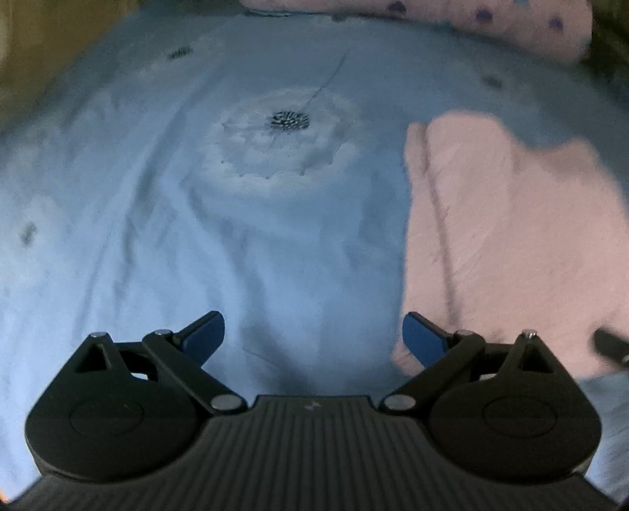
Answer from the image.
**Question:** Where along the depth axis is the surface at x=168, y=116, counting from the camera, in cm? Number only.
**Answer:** 34.2

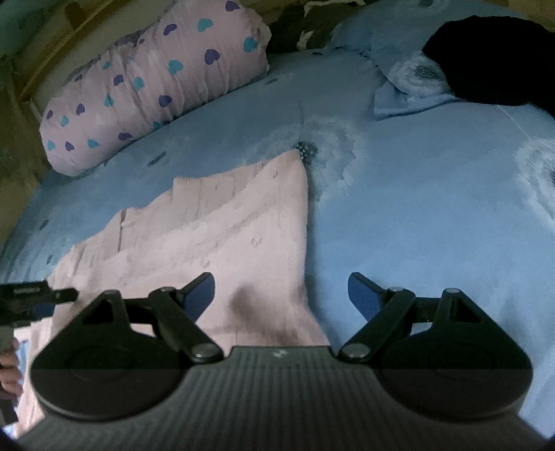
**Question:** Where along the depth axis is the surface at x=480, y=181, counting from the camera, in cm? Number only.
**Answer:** 18.0

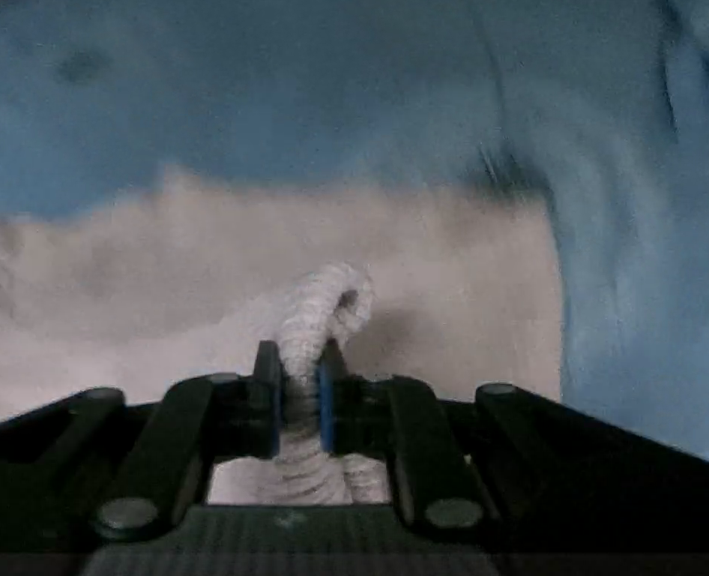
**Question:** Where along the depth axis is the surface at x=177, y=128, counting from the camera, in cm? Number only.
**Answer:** 35.1

